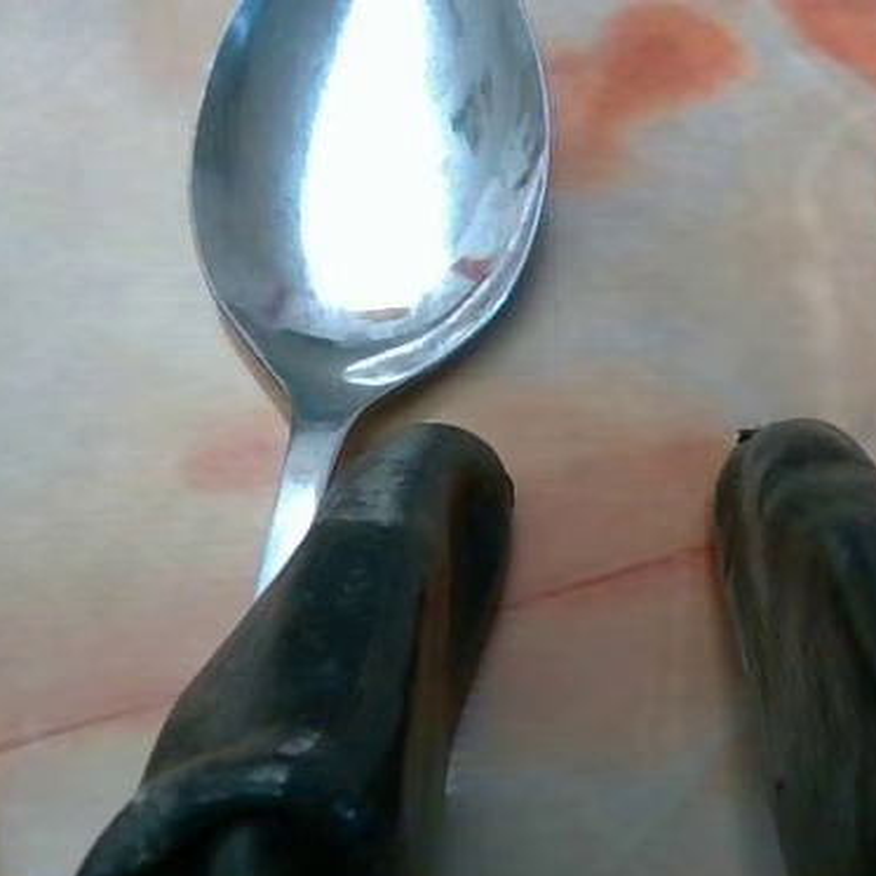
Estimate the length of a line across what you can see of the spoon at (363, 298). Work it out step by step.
True size ≈ 3.6 cm
Edge pixels: (214, 298), (508, 298)
Size in pixels = 508 - 214 = 294 px
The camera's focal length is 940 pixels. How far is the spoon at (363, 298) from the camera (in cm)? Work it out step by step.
Depth = focal length * true size / size in pixels = 940 * 3.6 / 294 = 11.5 cm
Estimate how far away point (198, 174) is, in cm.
11.7
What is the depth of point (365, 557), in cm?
7.3
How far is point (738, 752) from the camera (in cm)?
9.7
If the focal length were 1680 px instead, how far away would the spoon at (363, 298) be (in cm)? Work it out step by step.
Depth = focal length * true size / size in pixels = 1680 * 3.6 / 294 = 20.6 cm
